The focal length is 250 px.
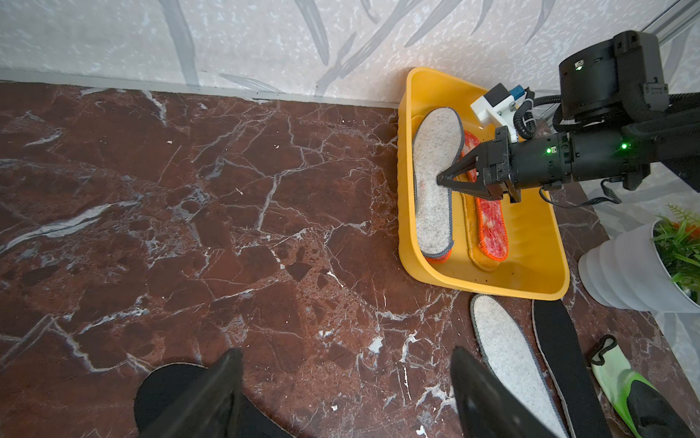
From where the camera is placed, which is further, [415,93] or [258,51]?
[415,93]

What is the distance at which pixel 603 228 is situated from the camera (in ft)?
1.741

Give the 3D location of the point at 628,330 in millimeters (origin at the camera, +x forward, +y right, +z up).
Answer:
(442, 493, -185)

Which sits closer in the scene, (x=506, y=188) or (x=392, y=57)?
(x=506, y=188)

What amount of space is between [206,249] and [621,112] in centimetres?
46.3

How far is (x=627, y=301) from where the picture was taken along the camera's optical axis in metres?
0.398

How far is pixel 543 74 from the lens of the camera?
0.543m

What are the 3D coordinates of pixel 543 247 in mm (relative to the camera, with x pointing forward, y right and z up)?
(385, 298, -42)

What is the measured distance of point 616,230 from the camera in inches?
21.32

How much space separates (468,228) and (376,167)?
0.176 meters

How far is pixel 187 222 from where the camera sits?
30.2cm

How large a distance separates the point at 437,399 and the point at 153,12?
0.570m

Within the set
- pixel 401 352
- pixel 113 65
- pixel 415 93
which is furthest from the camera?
pixel 415 93

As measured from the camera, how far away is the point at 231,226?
1.034 feet

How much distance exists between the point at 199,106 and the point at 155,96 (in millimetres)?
57

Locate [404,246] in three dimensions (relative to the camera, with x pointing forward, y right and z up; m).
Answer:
(0.331, 0.071, -0.034)

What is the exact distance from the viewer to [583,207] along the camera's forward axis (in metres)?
0.540

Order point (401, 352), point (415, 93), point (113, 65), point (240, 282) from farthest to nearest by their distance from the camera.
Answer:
point (415, 93), point (113, 65), point (401, 352), point (240, 282)

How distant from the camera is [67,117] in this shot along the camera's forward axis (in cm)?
30.8

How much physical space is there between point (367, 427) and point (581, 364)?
0.345m

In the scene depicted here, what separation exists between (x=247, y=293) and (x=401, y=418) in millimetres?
225

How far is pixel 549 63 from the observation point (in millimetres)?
522
